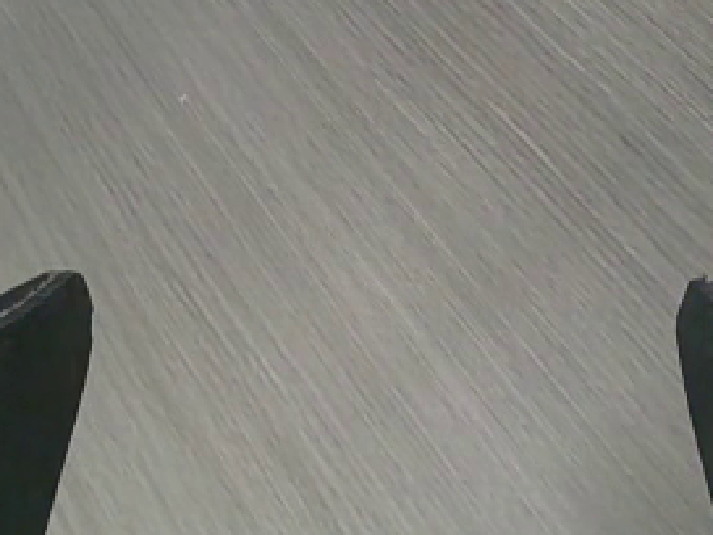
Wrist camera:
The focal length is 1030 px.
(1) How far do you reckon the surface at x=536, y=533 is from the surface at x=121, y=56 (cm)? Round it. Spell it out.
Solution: Thirty centimetres.
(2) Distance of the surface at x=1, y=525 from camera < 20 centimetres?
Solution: Yes.
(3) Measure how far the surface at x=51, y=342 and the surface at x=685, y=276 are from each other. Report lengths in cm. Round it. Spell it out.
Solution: Twenty-eight centimetres.
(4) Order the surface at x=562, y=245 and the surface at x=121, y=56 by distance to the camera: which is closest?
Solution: The surface at x=562, y=245.
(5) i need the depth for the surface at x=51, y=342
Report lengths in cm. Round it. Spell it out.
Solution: Fourteen centimetres.
